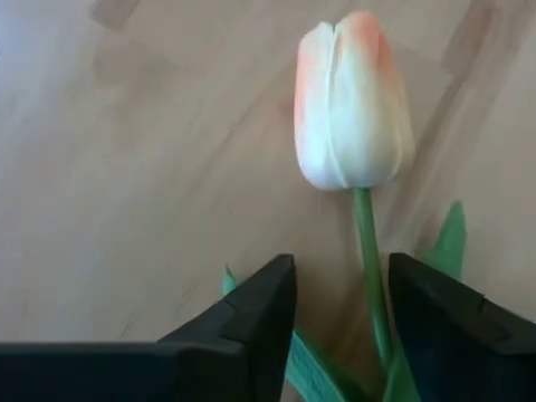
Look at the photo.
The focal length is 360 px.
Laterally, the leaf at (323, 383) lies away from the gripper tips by 0.6 centimetres left.
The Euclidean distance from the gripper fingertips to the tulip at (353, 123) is 4.6 centimetres.
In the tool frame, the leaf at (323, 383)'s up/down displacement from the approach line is 2.5 centimetres down.
